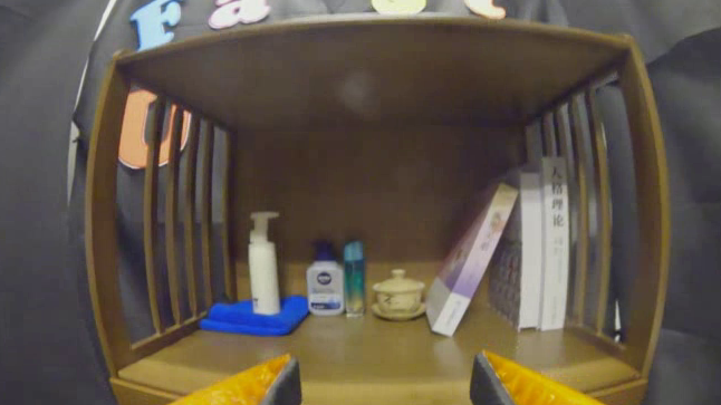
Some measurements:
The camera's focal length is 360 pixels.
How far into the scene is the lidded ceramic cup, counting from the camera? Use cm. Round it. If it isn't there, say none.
52
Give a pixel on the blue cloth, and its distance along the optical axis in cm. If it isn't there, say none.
(255, 318), 48cm
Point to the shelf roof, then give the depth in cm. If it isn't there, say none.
(368, 61), 37cm
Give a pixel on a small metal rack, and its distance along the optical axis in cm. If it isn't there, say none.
none
